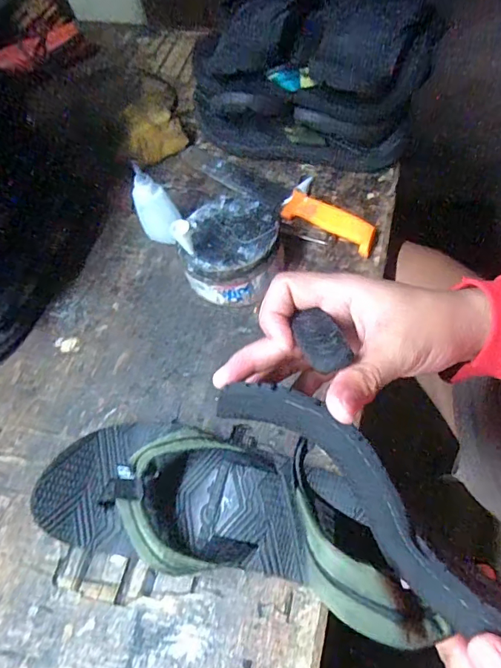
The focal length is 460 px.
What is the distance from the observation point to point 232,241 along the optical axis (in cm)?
45.4

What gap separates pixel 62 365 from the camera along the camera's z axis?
497mm

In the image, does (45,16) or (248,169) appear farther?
(45,16)

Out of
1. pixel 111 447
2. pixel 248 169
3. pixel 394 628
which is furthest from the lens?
pixel 248 169

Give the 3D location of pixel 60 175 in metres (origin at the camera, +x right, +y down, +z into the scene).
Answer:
(-0.216, -0.190, 0.601)

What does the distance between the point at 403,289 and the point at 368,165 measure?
13.09 inches

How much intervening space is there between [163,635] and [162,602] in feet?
0.072

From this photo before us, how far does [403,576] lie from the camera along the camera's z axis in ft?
0.695

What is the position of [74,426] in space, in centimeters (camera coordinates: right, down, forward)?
(-15.6, 8.6, 46.1)

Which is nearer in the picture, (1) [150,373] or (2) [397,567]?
(2) [397,567]

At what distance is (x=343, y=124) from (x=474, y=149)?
0.490ft

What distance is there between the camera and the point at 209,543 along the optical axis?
35.1 centimetres

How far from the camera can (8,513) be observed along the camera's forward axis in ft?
1.430

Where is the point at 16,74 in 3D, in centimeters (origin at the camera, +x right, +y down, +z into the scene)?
(-29.9, -34.7, 68.1)

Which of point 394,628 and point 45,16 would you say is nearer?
point 394,628

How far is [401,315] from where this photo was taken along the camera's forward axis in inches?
9.84

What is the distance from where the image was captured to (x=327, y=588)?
0.210 metres

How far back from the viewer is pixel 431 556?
215 millimetres

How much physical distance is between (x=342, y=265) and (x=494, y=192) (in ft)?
0.688

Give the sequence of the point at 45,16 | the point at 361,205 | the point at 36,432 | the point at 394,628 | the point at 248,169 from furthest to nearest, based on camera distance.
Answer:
the point at 45,16, the point at 248,169, the point at 361,205, the point at 36,432, the point at 394,628

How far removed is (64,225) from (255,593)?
439 mm

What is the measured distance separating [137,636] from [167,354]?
0.238 meters

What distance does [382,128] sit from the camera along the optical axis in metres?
0.503
